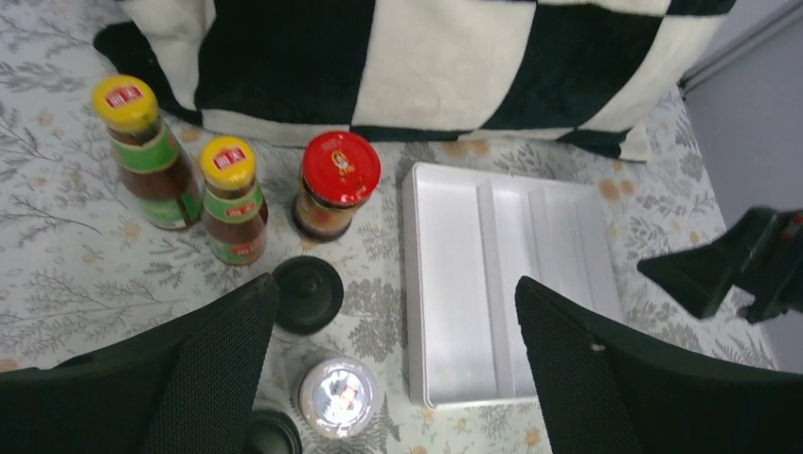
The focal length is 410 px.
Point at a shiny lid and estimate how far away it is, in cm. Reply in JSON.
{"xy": [338, 395], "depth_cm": 31.7}
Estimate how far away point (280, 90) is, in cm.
37.1
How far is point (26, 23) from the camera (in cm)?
41.9
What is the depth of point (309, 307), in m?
0.32
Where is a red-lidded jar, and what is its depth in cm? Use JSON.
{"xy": [336, 184], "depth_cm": 32.9}
